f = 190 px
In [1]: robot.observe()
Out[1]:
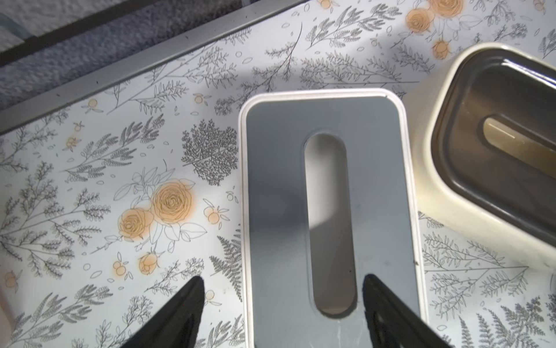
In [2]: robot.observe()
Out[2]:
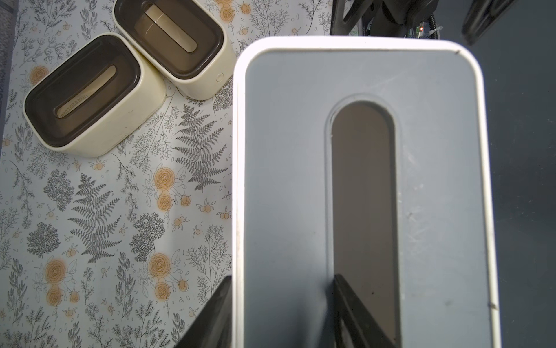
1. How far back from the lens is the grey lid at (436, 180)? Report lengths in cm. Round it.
around 9 cm
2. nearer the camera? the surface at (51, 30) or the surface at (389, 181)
the surface at (389, 181)
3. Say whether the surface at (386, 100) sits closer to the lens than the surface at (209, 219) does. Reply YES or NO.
YES
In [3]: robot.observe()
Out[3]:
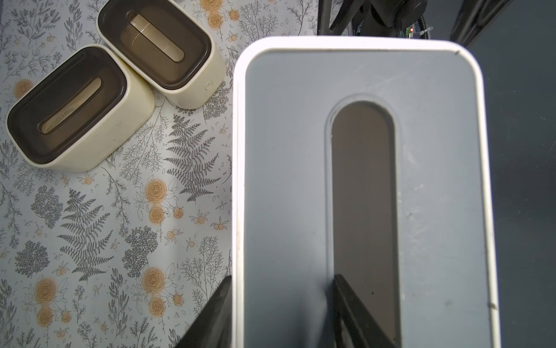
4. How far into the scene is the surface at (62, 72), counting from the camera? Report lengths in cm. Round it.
around 31 cm
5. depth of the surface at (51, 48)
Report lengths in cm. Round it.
around 39 cm
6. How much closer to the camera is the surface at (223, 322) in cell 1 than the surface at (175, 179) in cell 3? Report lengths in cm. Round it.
17 cm
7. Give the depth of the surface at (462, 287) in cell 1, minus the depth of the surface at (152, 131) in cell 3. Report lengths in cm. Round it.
-18 cm
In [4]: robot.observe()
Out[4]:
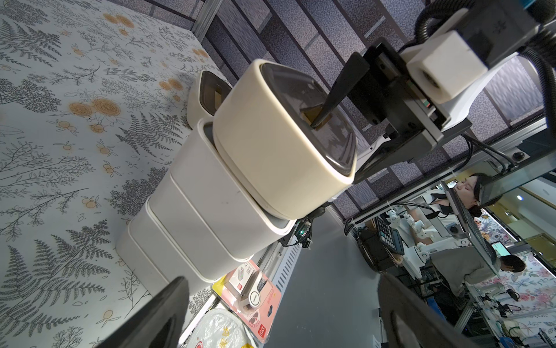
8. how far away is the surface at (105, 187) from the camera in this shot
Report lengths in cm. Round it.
around 30 cm
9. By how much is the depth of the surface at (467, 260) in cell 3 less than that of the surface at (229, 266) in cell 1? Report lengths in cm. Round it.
10 cm
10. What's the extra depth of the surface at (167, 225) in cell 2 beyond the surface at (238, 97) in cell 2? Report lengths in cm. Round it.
around 27 cm
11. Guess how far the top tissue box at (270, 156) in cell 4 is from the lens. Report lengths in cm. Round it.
around 14 cm
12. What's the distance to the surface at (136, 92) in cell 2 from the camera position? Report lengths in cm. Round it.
around 31 cm
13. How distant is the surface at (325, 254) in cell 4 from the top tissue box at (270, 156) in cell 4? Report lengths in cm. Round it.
around 58 cm
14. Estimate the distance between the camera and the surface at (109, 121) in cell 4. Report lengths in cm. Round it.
around 36 cm
